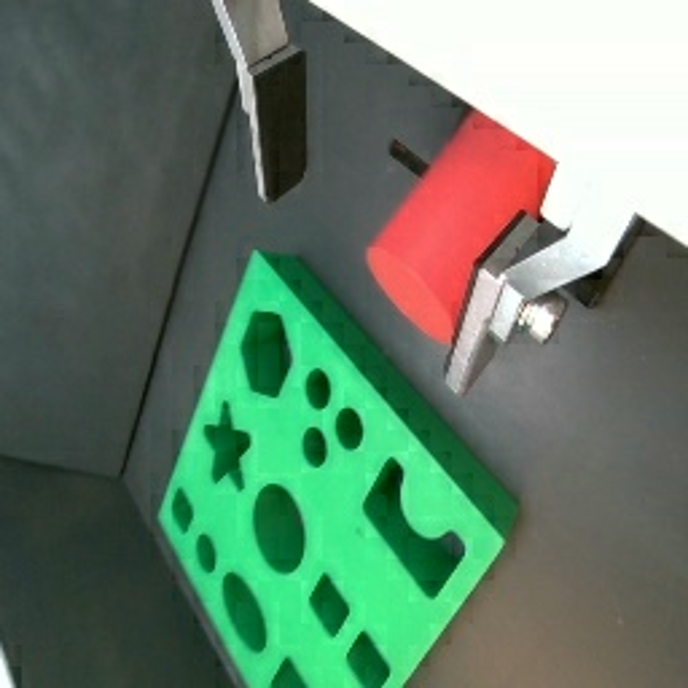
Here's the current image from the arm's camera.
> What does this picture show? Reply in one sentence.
A gripper's two jaws are seen near a red cylinder and a green board with variously shaped holes, all on a dark surface.
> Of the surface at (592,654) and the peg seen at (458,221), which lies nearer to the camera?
The peg seen at (458,221).
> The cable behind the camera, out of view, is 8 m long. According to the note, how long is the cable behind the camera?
8 m long
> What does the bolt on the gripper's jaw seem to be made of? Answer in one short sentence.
It seems to be made of shiny metal.
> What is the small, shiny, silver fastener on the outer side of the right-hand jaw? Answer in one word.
Bolt
